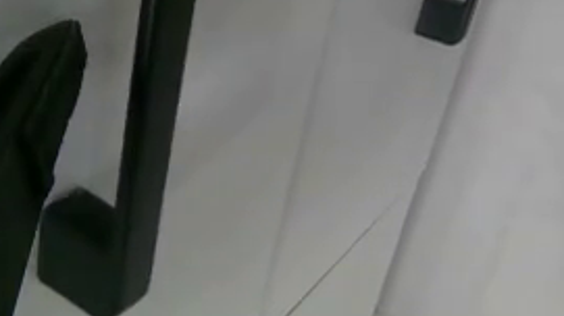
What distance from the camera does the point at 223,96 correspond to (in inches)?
7.99

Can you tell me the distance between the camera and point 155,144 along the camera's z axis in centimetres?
13.7

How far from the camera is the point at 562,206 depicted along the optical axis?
1.690 ft

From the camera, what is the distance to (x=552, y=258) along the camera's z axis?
0.536 metres
